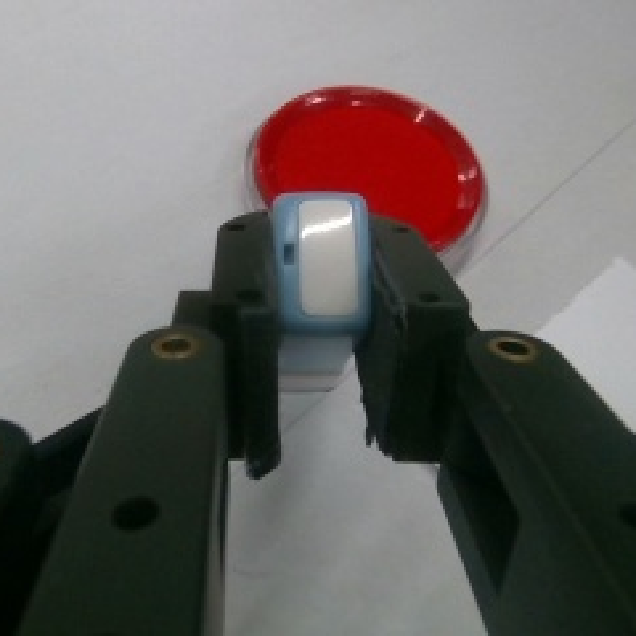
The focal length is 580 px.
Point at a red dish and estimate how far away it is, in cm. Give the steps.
Position in the image: (367, 162)
Opposite edges: (261, 128), (483, 190)
Span in the image = sqrt((483 - 261)**2 + (190 - 128)**2) = 230 px
Actual span ~ 7.5 cm
Depth = focal length * actual span / span in the image = 580 * 7.5 / 230 = 18.9 cm
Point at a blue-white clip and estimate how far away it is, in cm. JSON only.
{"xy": [319, 261], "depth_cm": 10.1}
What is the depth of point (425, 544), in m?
0.141
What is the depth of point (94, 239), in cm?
18.0
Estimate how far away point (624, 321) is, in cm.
18.1
